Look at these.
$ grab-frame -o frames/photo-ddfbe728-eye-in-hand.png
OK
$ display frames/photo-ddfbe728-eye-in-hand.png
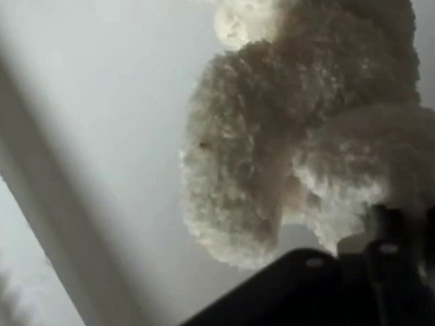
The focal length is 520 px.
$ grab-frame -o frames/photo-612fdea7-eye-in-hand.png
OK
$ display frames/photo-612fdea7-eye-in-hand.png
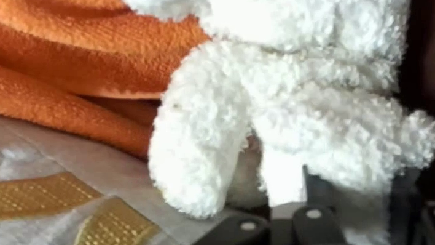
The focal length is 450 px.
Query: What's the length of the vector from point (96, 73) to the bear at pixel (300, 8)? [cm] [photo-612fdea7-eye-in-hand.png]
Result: 9.5 cm
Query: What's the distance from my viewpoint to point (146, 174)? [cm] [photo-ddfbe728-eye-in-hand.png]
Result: 61.8 cm
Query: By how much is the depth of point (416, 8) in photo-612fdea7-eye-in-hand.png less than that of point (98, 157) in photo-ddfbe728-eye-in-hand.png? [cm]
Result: 41.8 cm
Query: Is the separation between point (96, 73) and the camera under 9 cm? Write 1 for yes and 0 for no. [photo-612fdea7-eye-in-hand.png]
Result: 0
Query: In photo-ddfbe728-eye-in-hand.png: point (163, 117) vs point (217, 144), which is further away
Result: point (163, 117)
